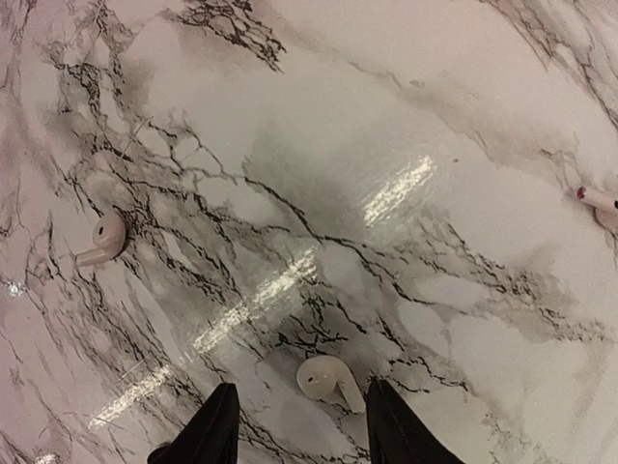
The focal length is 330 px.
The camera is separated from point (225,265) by 12.6 centimetres.
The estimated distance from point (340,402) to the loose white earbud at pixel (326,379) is 1.2 centimetres.
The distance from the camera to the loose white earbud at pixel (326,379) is 12.1 centimetres.
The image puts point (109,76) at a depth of 13.4 centimetres.
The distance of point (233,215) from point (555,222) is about 13.2 centimetres.
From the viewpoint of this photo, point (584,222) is 10.8 centimetres away.
